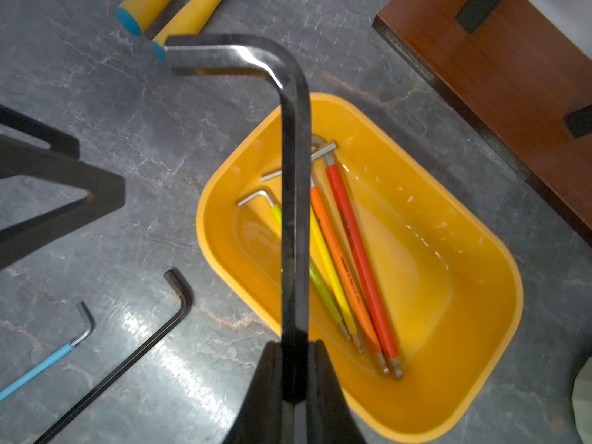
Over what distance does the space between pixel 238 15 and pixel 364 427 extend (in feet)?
1.363

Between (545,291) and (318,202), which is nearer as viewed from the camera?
(318,202)

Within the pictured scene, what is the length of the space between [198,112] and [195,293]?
17.3cm

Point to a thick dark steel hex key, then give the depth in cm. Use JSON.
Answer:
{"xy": [295, 193], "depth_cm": 7.6}

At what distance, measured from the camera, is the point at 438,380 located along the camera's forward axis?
0.213 meters

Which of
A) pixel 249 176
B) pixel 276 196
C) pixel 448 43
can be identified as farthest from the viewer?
pixel 448 43

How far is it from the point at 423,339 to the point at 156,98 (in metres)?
0.352

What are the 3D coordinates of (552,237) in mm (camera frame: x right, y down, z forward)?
(273, 15, 273)

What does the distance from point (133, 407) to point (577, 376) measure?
0.431m

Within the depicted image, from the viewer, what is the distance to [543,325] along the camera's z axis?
0.864ft

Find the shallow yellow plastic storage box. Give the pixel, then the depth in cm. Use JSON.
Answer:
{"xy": [463, 308], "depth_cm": 23.8}

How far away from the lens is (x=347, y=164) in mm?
256

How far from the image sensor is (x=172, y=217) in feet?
0.798

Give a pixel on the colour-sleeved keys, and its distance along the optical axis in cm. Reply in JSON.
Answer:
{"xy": [358, 250], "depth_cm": 24.0}

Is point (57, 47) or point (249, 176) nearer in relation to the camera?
point (249, 176)

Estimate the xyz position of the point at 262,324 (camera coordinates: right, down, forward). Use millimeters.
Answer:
(-33, 91, 239)

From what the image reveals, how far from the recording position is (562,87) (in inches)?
10.88

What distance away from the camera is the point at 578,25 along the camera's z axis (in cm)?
27.5

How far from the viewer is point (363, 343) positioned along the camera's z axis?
240 millimetres

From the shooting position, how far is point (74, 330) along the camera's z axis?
0.225 m
